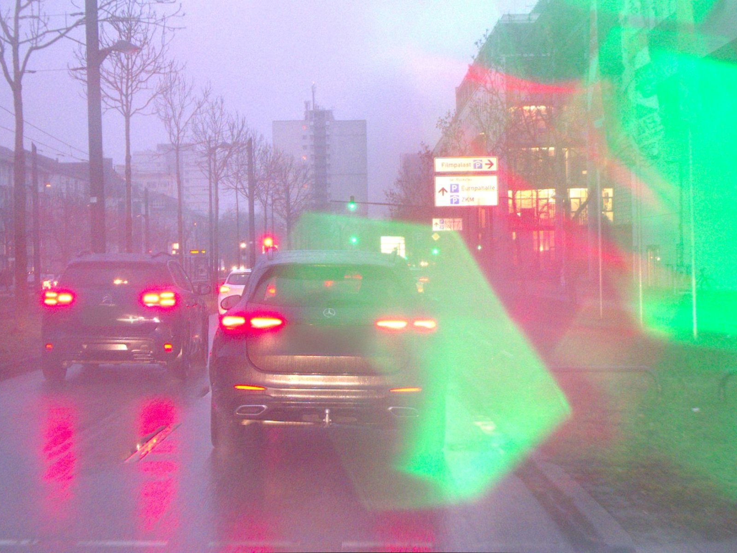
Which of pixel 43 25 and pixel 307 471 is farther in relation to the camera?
pixel 43 25

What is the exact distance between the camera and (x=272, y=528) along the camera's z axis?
37.6 ft

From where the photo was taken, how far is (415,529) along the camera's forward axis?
11451 millimetres

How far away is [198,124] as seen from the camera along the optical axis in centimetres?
5494

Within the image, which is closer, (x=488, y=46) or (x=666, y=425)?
(x=666, y=425)

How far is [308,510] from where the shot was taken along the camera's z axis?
11.4 m

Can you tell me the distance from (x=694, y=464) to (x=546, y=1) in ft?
126

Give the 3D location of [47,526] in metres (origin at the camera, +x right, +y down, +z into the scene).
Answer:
(-1.84, 1.42, 9.07)

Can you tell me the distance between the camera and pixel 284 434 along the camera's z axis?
1152cm

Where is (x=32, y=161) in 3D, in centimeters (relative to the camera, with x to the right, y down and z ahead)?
(-613, -209, 2879)

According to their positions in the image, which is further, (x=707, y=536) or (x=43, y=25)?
(x=43, y=25)

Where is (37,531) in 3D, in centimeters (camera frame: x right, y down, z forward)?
(-187, 143, 896)

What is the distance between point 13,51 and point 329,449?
18.9 meters

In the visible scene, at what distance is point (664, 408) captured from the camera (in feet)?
50.2

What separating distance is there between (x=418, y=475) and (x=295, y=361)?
3.99 feet

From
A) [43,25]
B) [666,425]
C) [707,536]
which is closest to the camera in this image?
[707,536]

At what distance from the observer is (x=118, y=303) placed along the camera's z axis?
19314 mm

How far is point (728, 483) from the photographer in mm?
10469

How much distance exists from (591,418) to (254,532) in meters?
4.56

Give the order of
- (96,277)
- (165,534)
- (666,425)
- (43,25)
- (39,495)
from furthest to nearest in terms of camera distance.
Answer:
(43,25) → (96,277) → (666,425) → (165,534) → (39,495)

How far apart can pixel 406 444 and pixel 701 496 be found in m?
2.32

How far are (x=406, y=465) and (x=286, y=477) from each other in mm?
883

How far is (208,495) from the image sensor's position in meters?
11.3
